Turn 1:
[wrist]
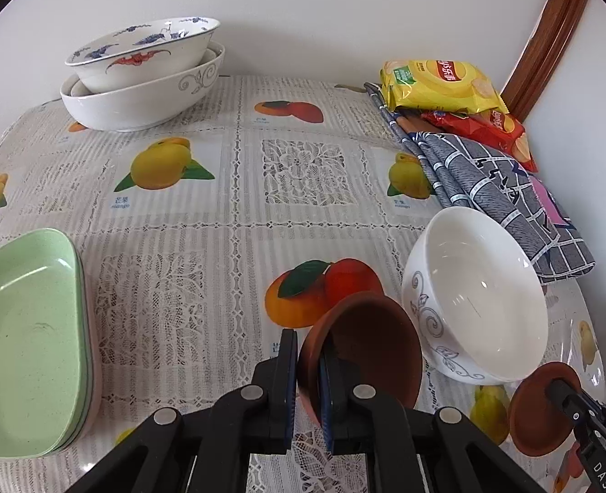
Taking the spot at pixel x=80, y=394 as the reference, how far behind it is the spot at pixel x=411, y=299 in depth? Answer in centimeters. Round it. Roughly 7 cm.
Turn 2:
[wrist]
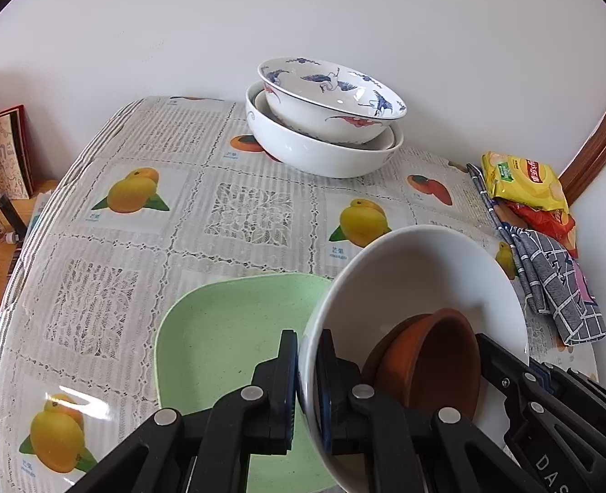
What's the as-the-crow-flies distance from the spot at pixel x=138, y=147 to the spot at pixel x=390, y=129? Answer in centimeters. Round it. I get 32 cm.
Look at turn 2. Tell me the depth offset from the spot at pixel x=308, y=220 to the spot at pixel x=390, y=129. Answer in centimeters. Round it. Roughly 5 cm.
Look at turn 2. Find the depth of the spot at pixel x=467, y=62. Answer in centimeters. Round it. Depth: 34 cm.
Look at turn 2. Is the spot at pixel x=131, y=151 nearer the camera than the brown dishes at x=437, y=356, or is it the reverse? That would be the brown dishes at x=437, y=356.
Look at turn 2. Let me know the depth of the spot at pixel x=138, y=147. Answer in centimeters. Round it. Estimated at 29 cm.
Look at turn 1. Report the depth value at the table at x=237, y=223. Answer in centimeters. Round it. I'd say 20 cm.
